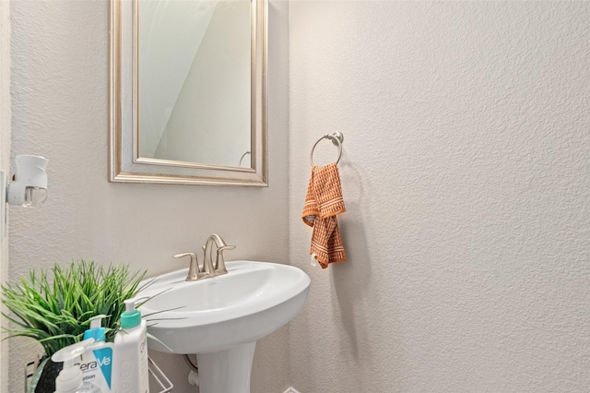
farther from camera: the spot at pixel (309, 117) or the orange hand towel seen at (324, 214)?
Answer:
The spot at pixel (309, 117).
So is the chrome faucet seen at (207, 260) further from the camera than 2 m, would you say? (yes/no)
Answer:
No.
